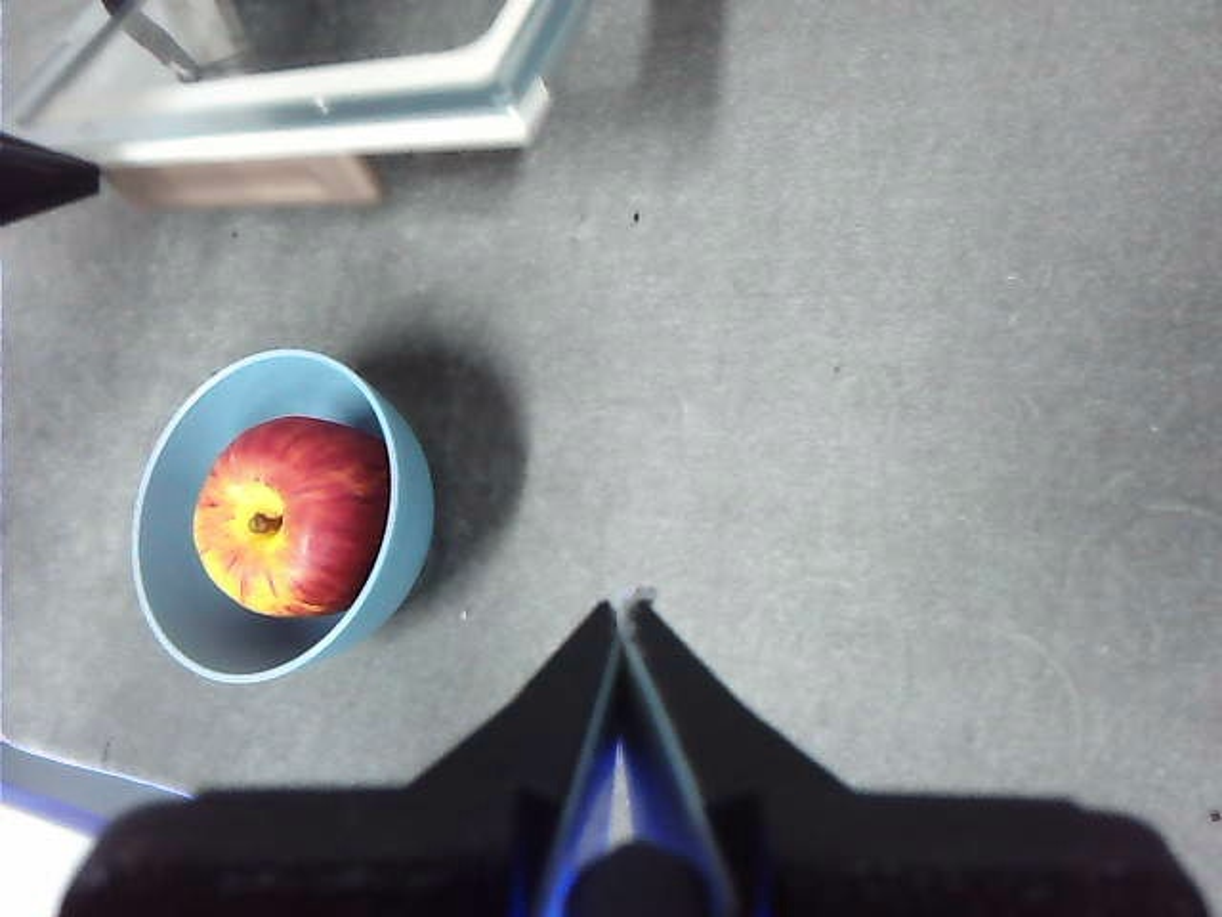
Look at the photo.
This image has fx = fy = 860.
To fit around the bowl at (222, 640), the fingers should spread twelve centimetres.
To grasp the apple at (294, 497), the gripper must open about seven centimetres.
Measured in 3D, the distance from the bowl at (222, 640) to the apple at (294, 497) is eight centimetres.
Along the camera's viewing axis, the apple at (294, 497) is thirty centimetres out.
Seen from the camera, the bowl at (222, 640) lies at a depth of thirty-three centimetres.
